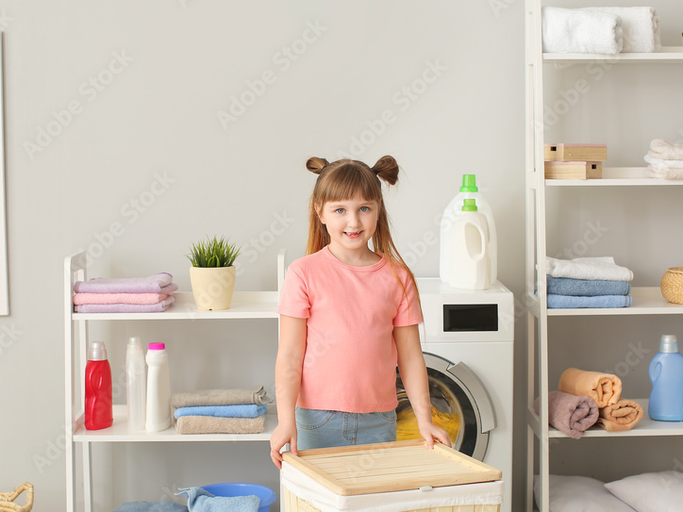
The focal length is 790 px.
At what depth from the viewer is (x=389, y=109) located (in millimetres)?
2498

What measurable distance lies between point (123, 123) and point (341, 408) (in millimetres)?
1332

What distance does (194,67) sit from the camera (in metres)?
2.48

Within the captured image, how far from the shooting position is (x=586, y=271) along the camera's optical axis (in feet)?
7.51

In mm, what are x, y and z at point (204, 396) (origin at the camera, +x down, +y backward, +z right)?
(408, -2280, -399)

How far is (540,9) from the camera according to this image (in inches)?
87.2

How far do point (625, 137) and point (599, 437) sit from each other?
3.18ft

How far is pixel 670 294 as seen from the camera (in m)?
2.36

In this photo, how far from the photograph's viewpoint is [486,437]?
2.24 m

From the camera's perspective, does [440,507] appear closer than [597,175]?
Yes

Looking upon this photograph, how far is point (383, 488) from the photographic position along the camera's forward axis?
126cm

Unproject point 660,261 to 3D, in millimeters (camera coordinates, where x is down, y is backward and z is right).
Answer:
(18, -2567, 1030)

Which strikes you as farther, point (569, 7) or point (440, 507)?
point (569, 7)

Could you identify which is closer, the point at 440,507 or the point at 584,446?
the point at 440,507

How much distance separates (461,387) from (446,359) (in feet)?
0.29

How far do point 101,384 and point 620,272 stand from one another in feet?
5.04

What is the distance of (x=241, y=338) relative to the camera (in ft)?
8.37

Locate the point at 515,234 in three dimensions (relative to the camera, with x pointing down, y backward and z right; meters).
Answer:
(-0.07, -2.56, 0.56)

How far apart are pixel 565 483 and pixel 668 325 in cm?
61

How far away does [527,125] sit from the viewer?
246 centimetres

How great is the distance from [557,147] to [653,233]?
52 cm
